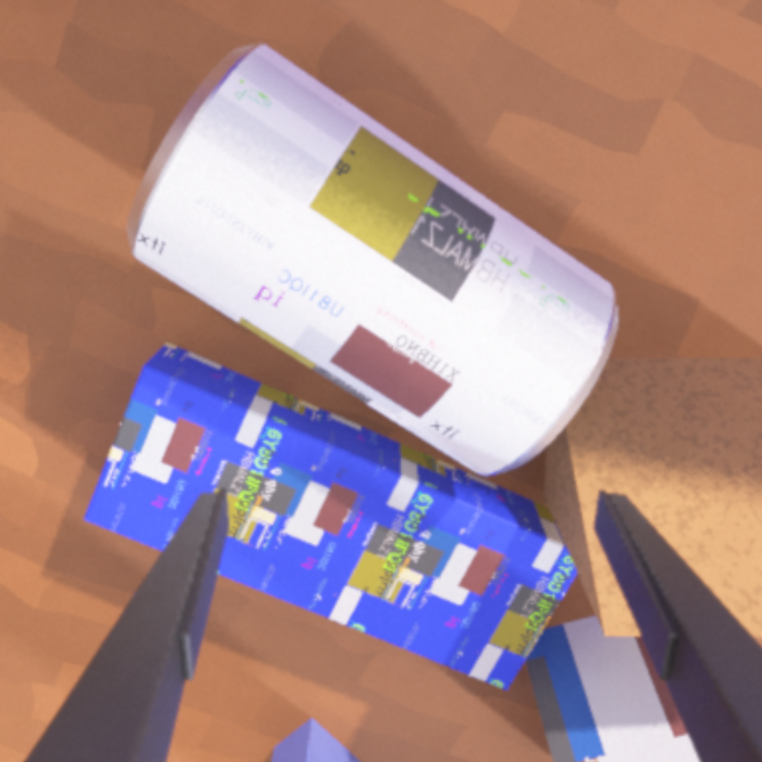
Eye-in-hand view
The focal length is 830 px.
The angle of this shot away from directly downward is 17°.
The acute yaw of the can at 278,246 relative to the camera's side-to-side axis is 34°.
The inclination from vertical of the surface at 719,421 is 31°.
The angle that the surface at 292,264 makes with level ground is 10°.
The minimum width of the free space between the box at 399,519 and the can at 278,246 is 1.4cm.
